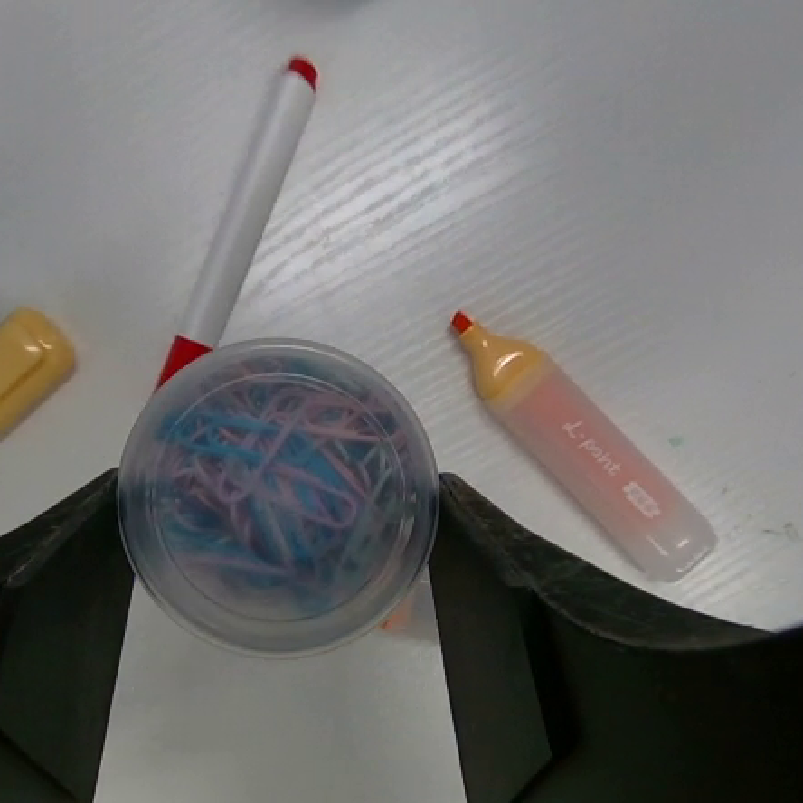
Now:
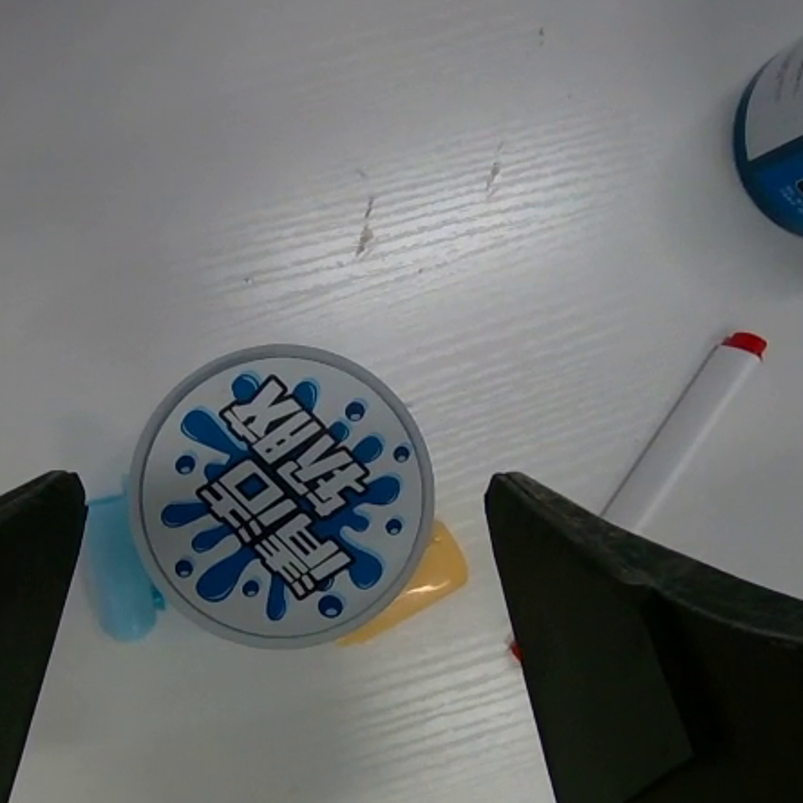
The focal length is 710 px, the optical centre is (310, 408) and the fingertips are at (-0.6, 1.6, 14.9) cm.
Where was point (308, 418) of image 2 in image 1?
out of view
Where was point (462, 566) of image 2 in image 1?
[67, 352]
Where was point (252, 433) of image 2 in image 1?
out of view
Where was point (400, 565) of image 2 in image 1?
out of view
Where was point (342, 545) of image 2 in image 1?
out of view
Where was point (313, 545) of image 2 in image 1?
out of view
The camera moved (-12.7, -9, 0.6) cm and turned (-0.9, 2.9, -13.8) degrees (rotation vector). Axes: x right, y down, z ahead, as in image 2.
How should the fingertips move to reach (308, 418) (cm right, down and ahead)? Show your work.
Match in image 1: out of view, so can't triangulate
Estimated depth ~ 14.4 cm
Right of the camera = (x - centre x) * depth / focal length = (308 - 310) * 14.4 / 710 = 0.0 cm
Down from the camera = (y - centre y) * depth / focal length = (418 - 408) * 14.4 / 710 = 0.2 cm
From the fingertips = (right, down, depth) - fingertips = (0.0, 0.2, 14.4) - (-0.6, 1.6, 14.9) = (0.6, -1.4, -0.5) cm
Between the fingers? maybe
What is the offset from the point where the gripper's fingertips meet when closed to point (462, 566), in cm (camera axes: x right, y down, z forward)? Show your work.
Match in image 1: (67, 352)
Lens distortion: small
Without the rotation = (67, 352) rotated by (0.9, -2.9, 13.8) degrees = (48, 278)
Parallax in x = 48 - 462 = -414 px
Pixels from centre = 48 - 310 = -262 px
Depth = (focal length * move right - pixels from centre * move ahead) / parallax = (710 * (-12.7) - (-262) * 0.6) / (-414) = (-9017 - (-157.2)) / (-414) = -8859.8 / (-414) = 21.4 cm
Right of the camera = (x - centre x) * depth / focal length = (462 - 310) * 21.4 / 710 = 4.6 cm
Down from the camera = (y - centre y) * depth / focal length = (566 - 408) * 21.4 / 710 = 4.8 cm
From the fingertips = (right, down, depth) - fingertips = (4.6, 4.8, 21.4) - (-0.6, 1.6, 14.9) = (5.2, 3.2, 6.5) cm
Between the fingers? no
